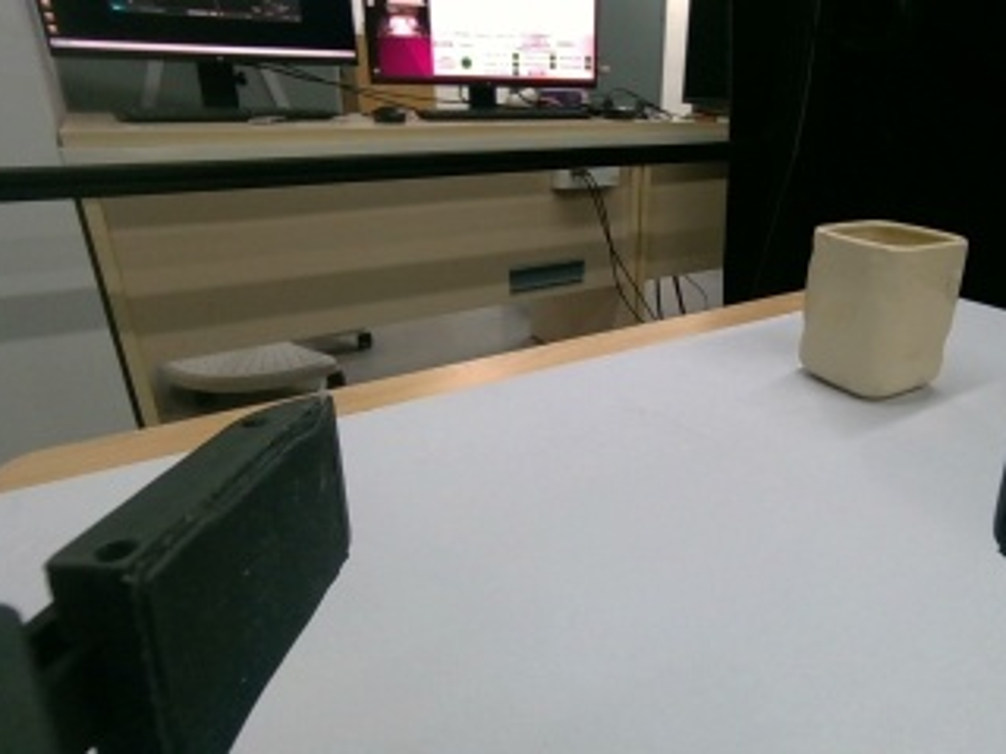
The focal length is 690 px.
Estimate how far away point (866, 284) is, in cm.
44.2
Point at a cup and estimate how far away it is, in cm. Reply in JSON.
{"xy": [888, 265], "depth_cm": 43.0}
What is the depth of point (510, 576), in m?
0.298
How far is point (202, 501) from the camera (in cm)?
6.5
